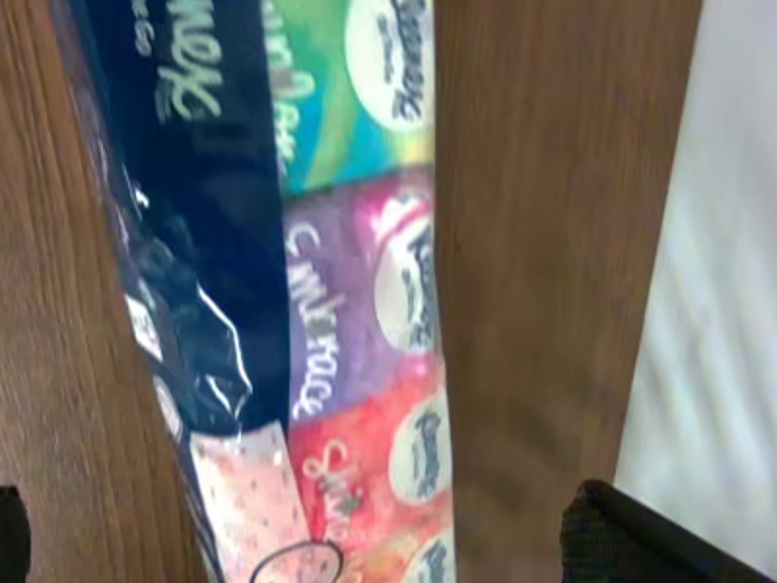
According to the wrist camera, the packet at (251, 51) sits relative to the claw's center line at 61 millimetres up.
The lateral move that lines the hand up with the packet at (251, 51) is 10 millimetres to the left.
